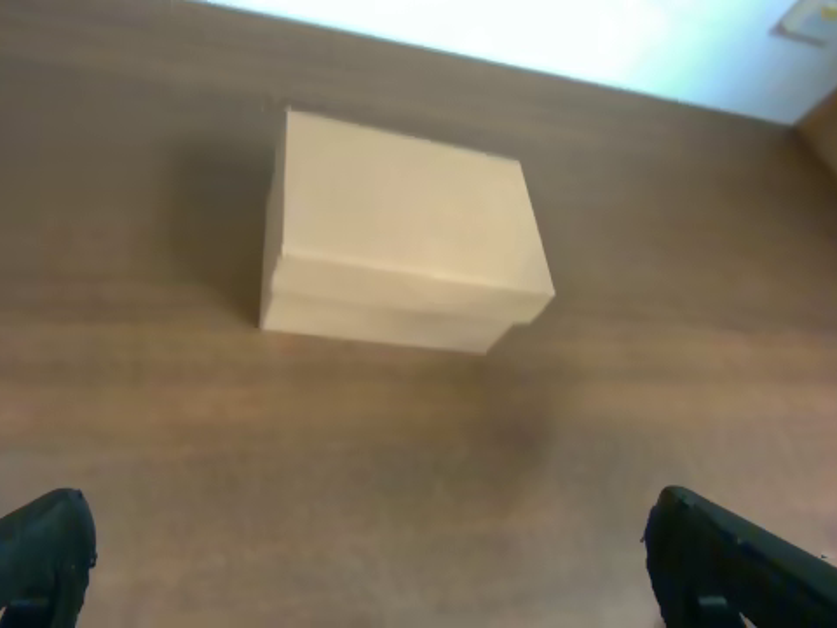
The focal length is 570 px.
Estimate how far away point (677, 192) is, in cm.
73.2
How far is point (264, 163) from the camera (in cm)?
52.3
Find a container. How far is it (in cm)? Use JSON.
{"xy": [401, 236], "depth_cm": 38.1}
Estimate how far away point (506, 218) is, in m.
0.43
